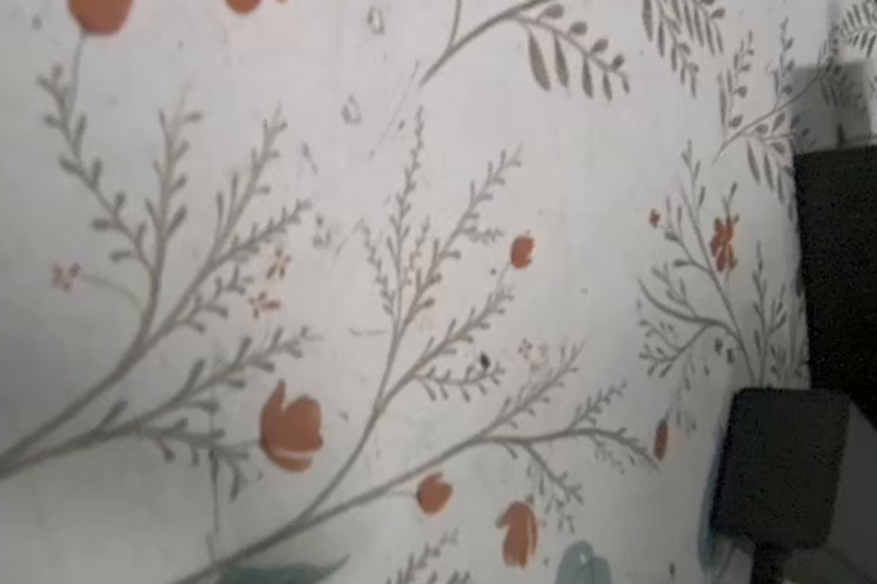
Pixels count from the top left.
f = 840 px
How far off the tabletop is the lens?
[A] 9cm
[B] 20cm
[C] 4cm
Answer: A
